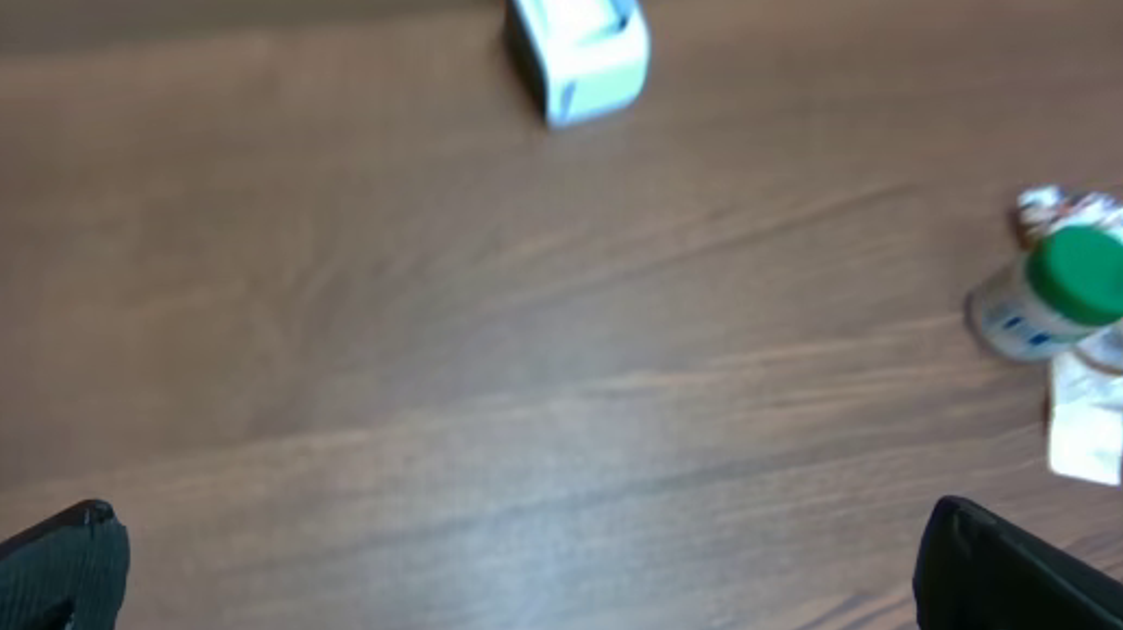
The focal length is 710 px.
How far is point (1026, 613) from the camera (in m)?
0.07
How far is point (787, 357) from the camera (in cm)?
50.2
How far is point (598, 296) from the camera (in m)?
0.52
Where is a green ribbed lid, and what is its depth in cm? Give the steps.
Pixel: (1087, 272)
Endpoints: (1060, 231), (1115, 319)
Apparent span = √((1115 − 1060)² + (319 − 231)²) = 104 px
True span ≈ 6.4 cm
Distance = focal length × true span / apparent span = 710 × 6.4 / 104 = 43.7 cm
